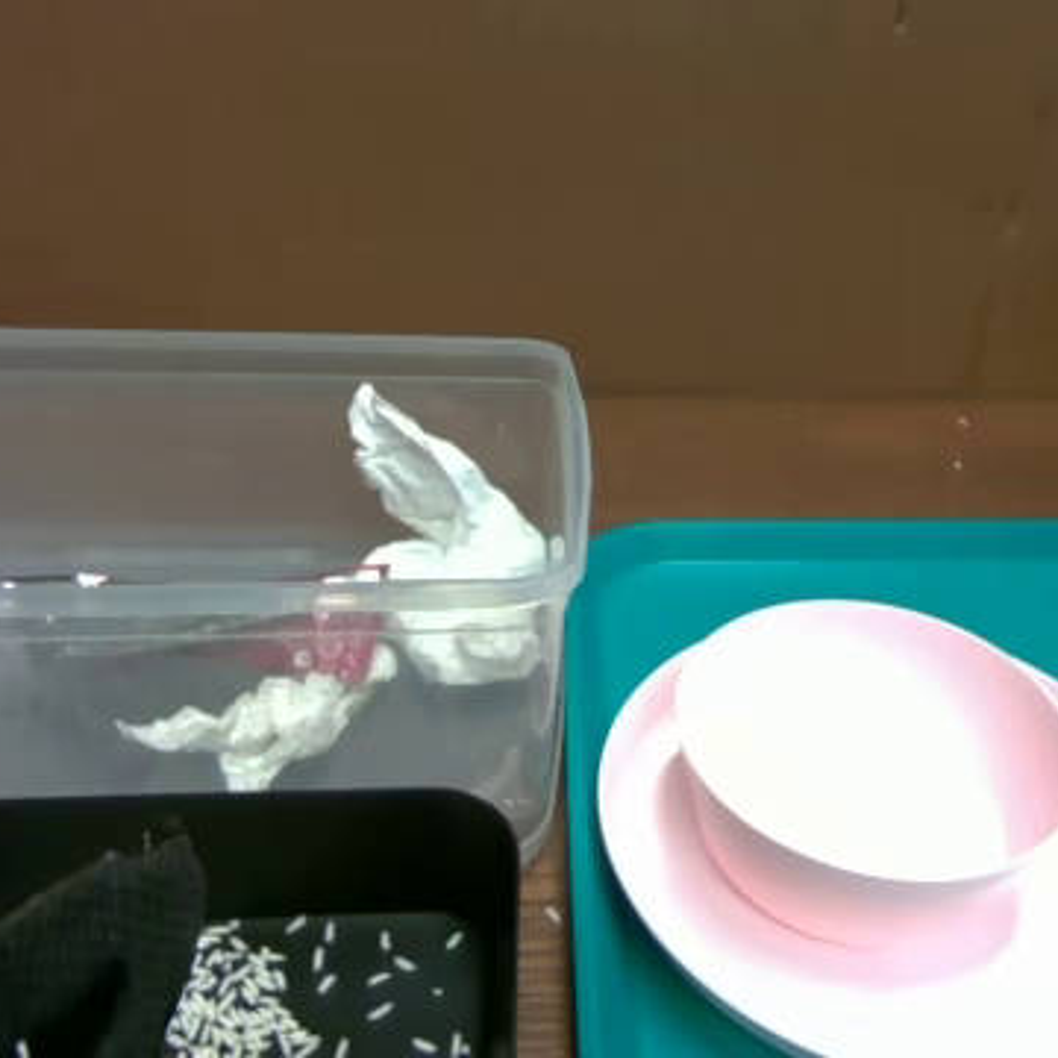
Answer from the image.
(1) Ignore everything else; how wide is the smaller pink dish at pixel (877, 745)? Answer in inches.
Solution: 4.5 inches
(2) What's the z-distance of the smaller pink dish at pixel (877, 745) from the camera? Answer in inches.
Solution: 12.4 inches
